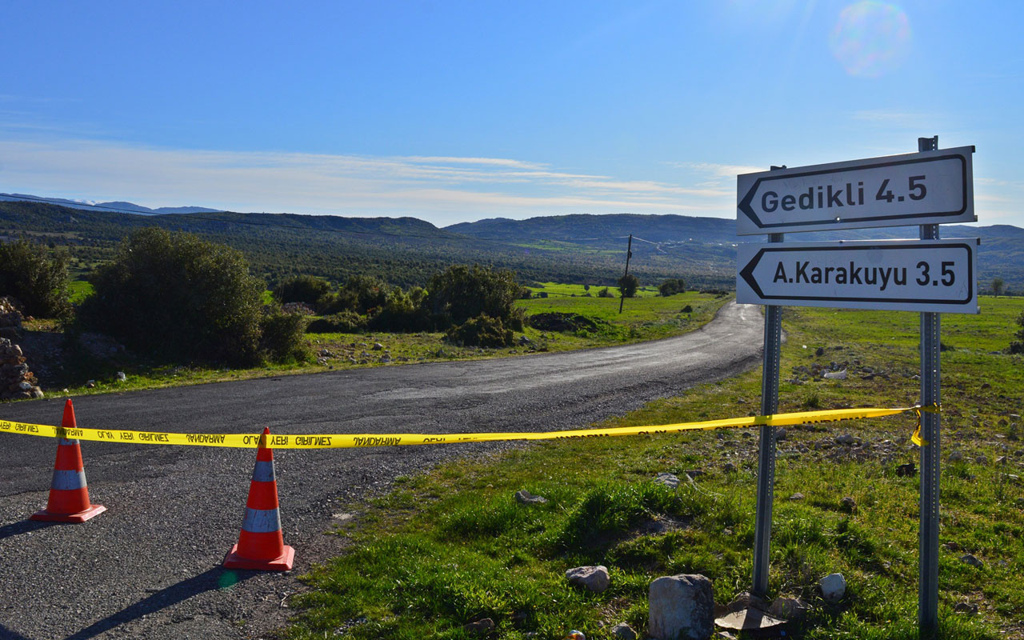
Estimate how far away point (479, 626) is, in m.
3.922
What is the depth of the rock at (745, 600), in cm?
409.0
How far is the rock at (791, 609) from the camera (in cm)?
398.0
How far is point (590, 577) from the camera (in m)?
4.430
